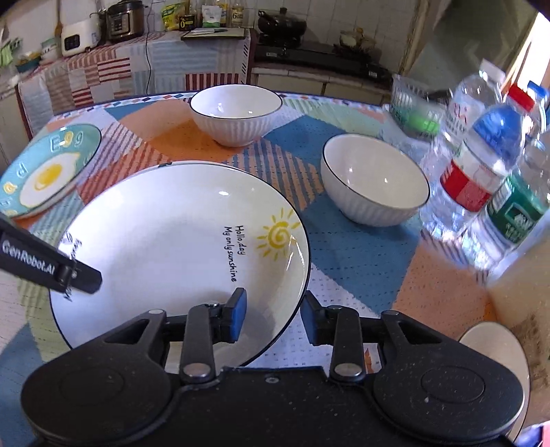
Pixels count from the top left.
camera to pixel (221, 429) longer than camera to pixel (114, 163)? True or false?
false

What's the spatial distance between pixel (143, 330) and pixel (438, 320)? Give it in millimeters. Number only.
247

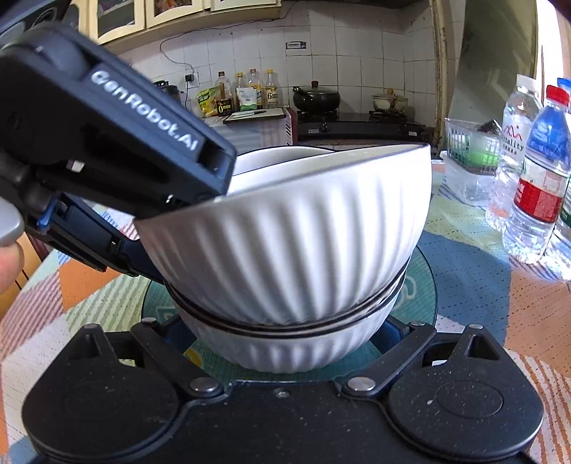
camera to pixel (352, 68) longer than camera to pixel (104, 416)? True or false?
true

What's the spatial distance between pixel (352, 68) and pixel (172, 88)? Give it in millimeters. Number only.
1066

